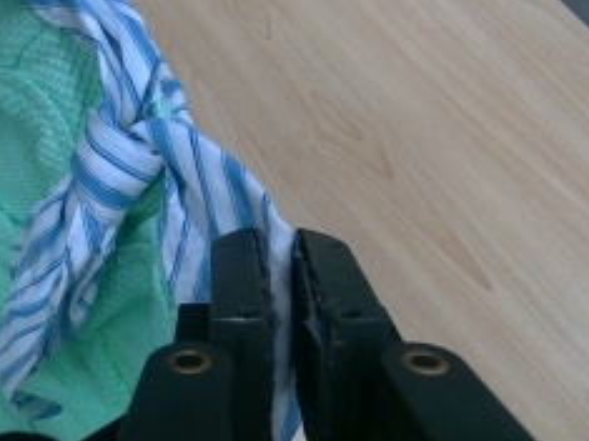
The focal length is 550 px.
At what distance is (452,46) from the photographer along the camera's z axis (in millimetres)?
328

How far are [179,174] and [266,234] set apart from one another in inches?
0.77

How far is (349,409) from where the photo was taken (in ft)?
0.24

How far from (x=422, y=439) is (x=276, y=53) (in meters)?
0.26

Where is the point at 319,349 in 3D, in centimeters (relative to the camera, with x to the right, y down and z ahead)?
(0.3, 1.8, 7.6)

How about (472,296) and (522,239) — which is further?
(522,239)

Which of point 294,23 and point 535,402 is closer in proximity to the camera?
point 535,402

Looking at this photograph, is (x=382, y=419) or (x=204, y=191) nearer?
(x=382, y=419)

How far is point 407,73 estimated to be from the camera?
0.31 metres

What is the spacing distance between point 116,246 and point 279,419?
0.159 feet

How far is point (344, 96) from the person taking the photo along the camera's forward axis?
29.3 centimetres

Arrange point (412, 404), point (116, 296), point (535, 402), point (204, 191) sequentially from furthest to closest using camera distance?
point (535, 402)
point (116, 296)
point (204, 191)
point (412, 404)

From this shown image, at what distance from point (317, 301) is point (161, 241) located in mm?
32

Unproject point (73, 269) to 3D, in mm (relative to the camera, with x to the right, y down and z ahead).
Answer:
(-42, 9, 99)

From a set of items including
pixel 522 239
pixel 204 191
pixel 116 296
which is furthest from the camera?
pixel 522 239

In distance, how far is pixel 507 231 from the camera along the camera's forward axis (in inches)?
11.32

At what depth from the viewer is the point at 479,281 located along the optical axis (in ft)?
0.89

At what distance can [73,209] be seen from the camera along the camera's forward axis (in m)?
0.10

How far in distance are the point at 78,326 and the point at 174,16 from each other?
21.2cm

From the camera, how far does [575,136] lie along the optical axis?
32.5 cm

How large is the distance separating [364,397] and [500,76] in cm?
29.4

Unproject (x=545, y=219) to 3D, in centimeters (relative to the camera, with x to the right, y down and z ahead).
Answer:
(12.8, 0.0, 29.7)

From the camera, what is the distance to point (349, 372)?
7.4cm
